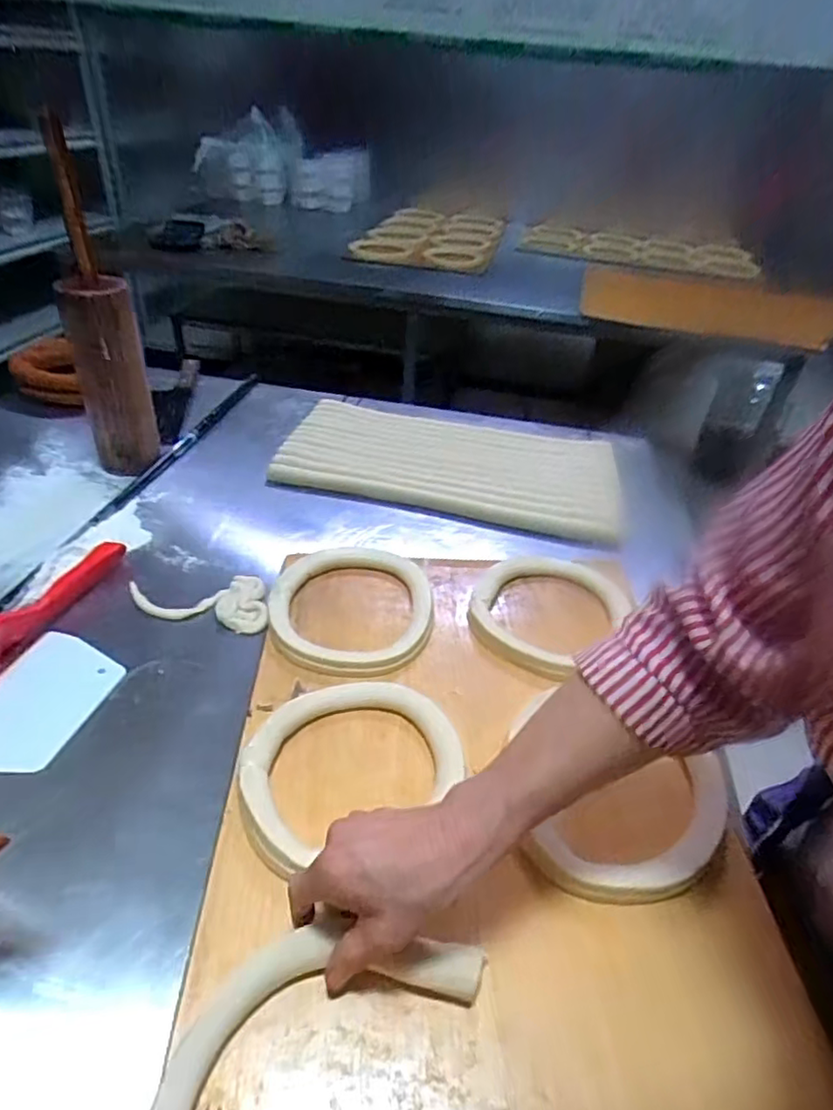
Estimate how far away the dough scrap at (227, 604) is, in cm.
63.5
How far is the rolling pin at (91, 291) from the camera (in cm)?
73.5
